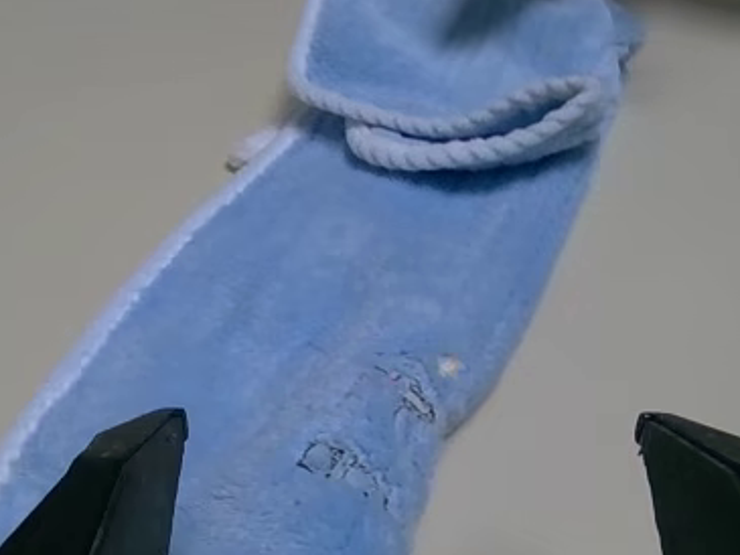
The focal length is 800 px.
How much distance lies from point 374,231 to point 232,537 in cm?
10.7

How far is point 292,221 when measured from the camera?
234 millimetres

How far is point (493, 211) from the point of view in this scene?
24.1cm

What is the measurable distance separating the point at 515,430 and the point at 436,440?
0.072ft

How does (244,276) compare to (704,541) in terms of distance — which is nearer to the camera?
(704,541)

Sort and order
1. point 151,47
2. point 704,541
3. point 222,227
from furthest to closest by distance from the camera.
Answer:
1. point 151,47
2. point 222,227
3. point 704,541

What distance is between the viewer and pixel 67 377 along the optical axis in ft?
0.608

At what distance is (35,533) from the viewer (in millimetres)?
83

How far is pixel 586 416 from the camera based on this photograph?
0.195 metres

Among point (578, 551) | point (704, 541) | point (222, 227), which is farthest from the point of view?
point (222, 227)

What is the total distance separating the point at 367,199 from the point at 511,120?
5.5cm

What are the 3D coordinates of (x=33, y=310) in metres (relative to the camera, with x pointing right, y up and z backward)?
(-0.096, -0.010, -0.223)

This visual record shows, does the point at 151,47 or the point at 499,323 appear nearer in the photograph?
the point at 499,323

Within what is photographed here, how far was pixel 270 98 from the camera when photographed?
1.027ft

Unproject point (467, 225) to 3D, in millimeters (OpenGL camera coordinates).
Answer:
(28, 15, -235)

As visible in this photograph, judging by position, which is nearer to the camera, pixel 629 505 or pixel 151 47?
pixel 629 505

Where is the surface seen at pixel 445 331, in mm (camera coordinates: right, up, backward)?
(19, -14, -204)

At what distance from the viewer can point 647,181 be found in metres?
0.270

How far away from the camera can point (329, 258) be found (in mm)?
221

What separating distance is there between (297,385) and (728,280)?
0.131m

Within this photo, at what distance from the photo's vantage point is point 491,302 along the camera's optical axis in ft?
0.698

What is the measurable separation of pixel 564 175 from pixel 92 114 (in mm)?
177

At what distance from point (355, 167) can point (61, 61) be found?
16.4 centimetres
